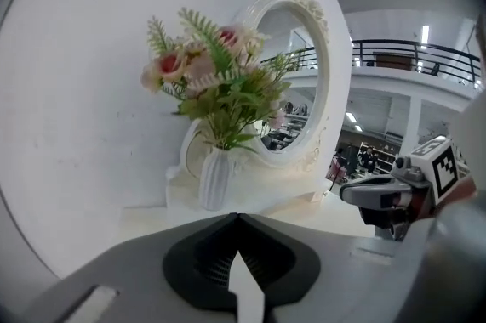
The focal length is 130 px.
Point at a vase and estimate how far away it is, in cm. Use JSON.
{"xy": [214, 179], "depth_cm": 22.6}
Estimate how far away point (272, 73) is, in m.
0.172
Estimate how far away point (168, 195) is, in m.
0.261
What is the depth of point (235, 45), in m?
0.111
